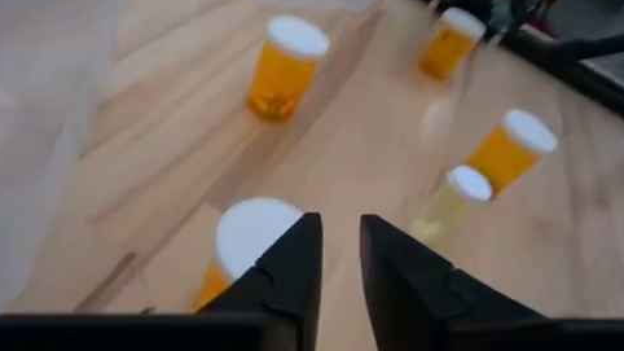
> At what distance from the camera does the spot at pixel (386, 315) appear? Round it. Reply in plain English.
Looking through the camera, the spot at pixel (386, 315) is about 3 inches away.
> What is the distance between the camera and the spot at pixel (300, 172)? Round it. Reply in plain English.
The spot at pixel (300, 172) appears at a camera distance of 12 inches.
> The spot at pixel (532, 264) is how far from the camera? Round it. Reply in plain English.
Relative to the camera, the spot at pixel (532, 264) sits at a depth of 13 inches.
> In three-dimensional space, how far apart are the spot at pixel (355, 279) and the spot at pixel (187, 281)? Round it. Reply in plain English.
The spot at pixel (187, 281) lies at a distance from the spot at pixel (355, 279) of about 4 inches.
